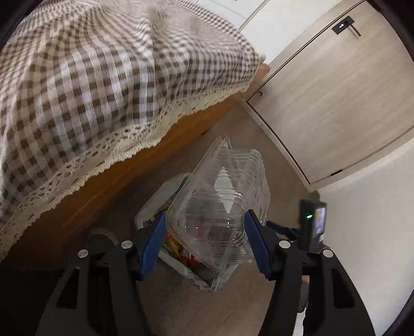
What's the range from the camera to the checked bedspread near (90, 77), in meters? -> 0.076
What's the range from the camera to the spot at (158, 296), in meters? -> 0.378
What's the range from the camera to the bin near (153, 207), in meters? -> 0.317
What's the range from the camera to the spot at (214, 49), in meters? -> 0.175
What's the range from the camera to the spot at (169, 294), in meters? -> 0.397
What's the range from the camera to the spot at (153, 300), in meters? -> 0.366
